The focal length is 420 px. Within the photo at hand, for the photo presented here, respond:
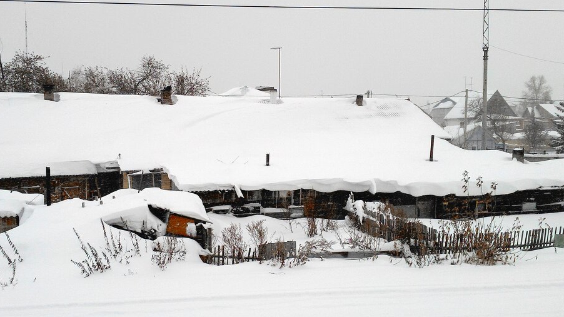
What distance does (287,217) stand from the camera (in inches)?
508

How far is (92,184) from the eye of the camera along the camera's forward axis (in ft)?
53.2

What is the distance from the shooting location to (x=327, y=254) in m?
7.78

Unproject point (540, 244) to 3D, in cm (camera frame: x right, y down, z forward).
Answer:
(517, 173, 890)

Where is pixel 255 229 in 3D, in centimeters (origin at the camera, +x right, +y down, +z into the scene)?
(-65, 172, 1011)

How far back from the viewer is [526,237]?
8976 millimetres

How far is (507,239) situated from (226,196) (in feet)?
24.1

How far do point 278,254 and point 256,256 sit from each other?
1.76 ft

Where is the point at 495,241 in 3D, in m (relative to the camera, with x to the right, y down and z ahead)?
(3.74, 1.47, 7.72)

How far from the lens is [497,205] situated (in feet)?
44.1

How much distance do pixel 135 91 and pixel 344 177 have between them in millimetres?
26857

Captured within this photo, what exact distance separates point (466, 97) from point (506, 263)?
111ft

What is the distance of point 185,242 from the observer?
754 centimetres

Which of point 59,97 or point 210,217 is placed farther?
point 59,97

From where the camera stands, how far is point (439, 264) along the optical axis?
756 cm

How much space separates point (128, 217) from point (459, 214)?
8829 millimetres

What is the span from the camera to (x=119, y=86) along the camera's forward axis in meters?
34.9

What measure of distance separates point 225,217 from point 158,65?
91.7 ft

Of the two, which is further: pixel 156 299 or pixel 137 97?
pixel 137 97

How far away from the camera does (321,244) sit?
8.23m

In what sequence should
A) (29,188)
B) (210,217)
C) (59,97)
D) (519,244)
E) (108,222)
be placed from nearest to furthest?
1. (108,222)
2. (519,244)
3. (210,217)
4. (29,188)
5. (59,97)

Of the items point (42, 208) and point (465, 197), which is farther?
point (465, 197)

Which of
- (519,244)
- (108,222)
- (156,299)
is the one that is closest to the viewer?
(156,299)
